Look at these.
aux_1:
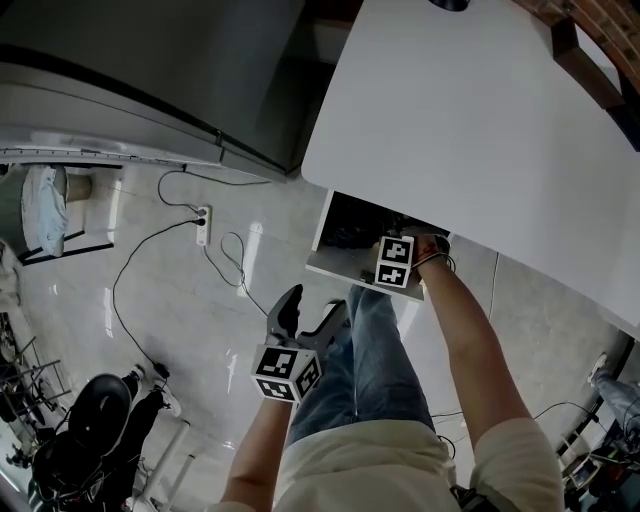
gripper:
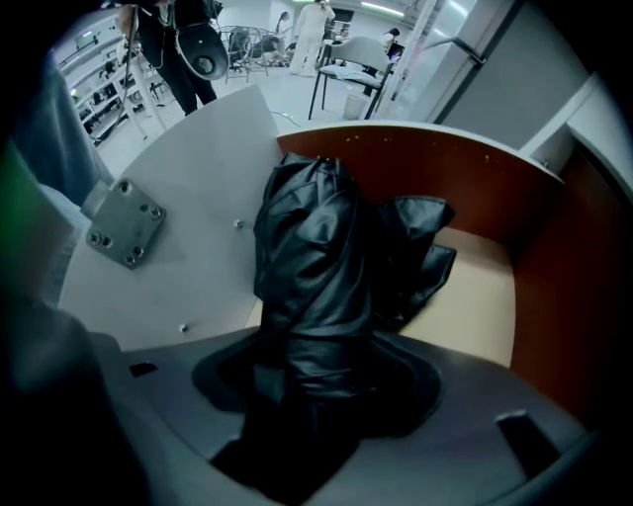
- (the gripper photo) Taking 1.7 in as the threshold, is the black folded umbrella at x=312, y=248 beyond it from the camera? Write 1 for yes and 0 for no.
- 1
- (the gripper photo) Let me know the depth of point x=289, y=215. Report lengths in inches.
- Approximately 3.9 in
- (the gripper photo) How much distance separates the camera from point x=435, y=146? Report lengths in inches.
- Approximately 3.1 in
